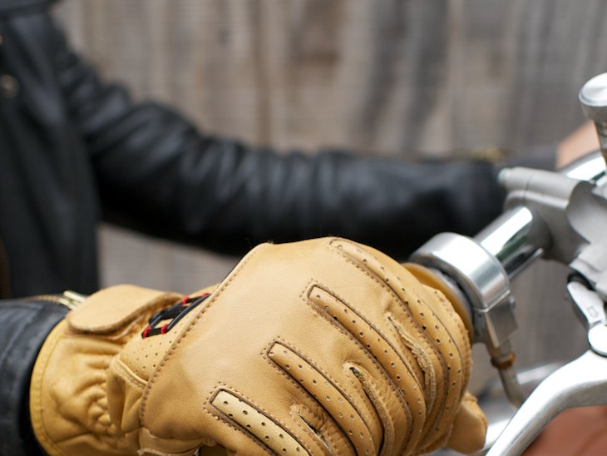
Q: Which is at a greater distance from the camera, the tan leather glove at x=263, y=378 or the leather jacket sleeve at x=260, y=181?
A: leather jacket sleeve
